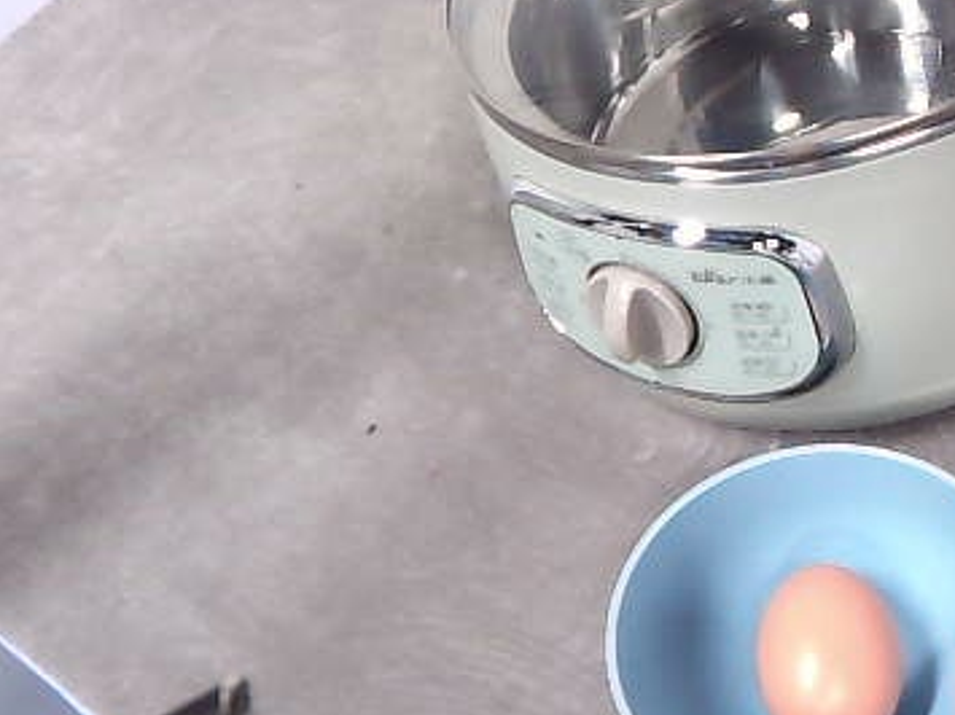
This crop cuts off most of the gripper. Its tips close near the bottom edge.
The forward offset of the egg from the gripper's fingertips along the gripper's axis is 19.1 cm.
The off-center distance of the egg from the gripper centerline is 6.2 cm right.
